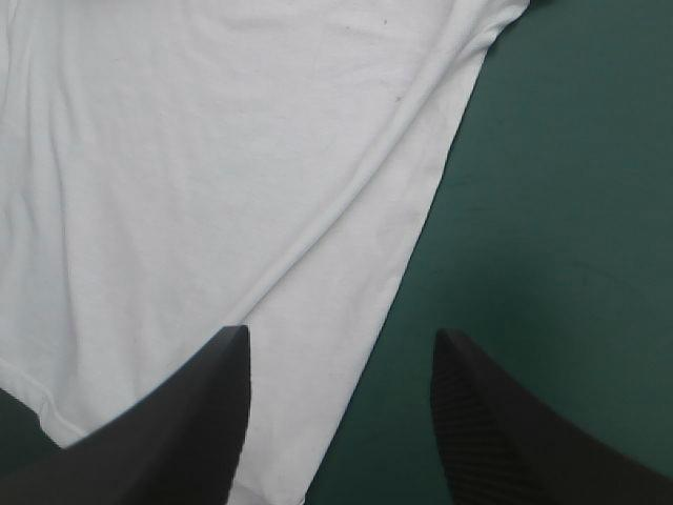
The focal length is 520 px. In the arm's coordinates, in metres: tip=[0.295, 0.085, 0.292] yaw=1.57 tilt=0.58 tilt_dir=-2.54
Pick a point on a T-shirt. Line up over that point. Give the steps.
T-shirt: pixel (218, 163)
Where the gripper would land: (452, 318)
Offset right in the picture ≈ -0.164 m
Offset up in the picture ≈ 0.103 m
Picture right, in the arm's axes = (cos(yaw), sin(yaw)) = (cos(1.57), sin(1.57)) = (0.001, 1.000)
Picture up, in the arm's axes = (-sin(yaw), cos(yaw)) = (-1.000, 0.001)
Move = offset right * picture right + offset up * picture up = -0.164 * (0.001, 1.000) + 0.103 * (-1.000, 0.001) = (-0.103, -0.164) m
Goal = tip + move = (0.295, 0.085) + (-0.103, -0.164) = (0.192, -0.079) m
Distance to move = sqrt((-0.103)^2 + (-0.164)^2) = 0.194 m
Lined up already (within 0.02 m)? 0.194 >= 0.02, so no
